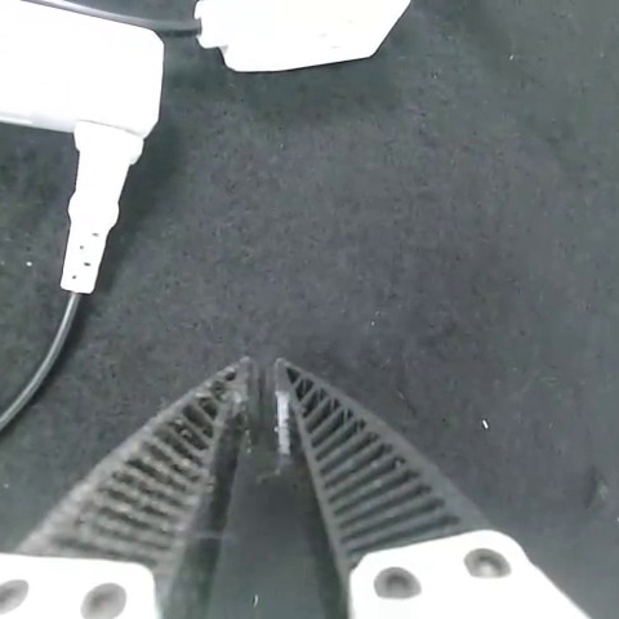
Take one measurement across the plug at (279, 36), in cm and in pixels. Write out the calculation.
Real size ≈ 4.8 cm
Endpoints: (199, 36), (386, 36)
Size in the image = 386 - 199 = 187 px
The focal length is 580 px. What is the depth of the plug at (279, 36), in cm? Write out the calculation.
Depth = focal length × real size / size in the image = 580 × 4.8 / 187 = 14.9 cm
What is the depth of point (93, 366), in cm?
14.2
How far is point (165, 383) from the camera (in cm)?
14.7
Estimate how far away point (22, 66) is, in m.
0.12
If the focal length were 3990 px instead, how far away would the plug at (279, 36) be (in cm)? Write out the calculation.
Depth = focal length × real size / size in the image = 3990 × 4.8 / 187 = 102.4 cm
